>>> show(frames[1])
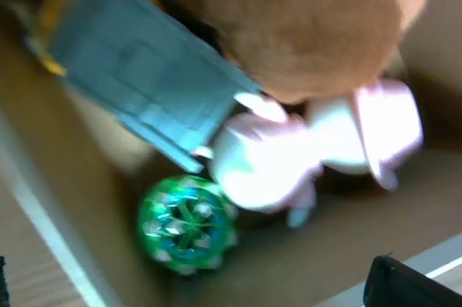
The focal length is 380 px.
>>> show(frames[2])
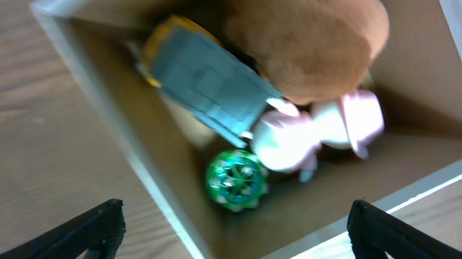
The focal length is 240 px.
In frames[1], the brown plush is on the right.
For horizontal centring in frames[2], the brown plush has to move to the left.
